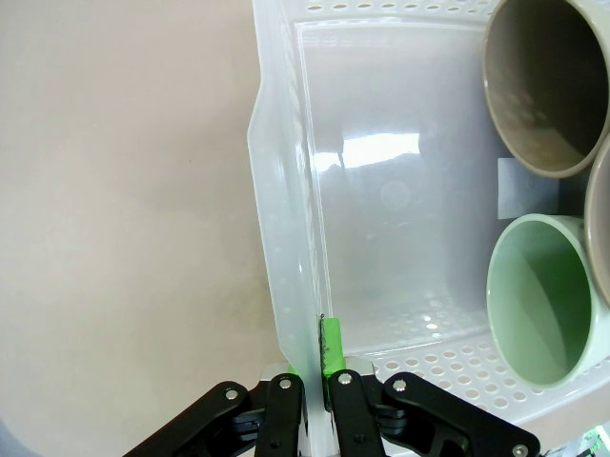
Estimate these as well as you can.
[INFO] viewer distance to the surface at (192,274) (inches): 8.1
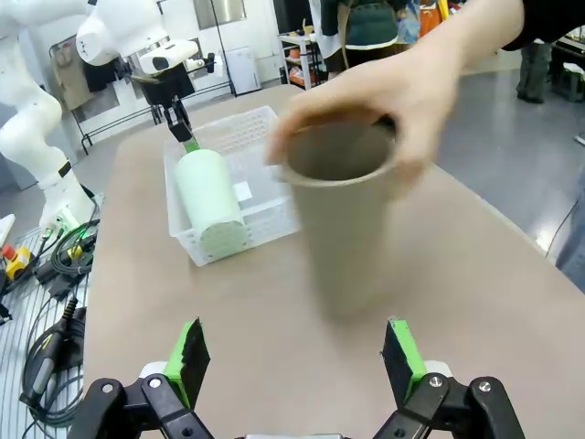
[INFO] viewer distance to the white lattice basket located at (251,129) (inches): 24.2
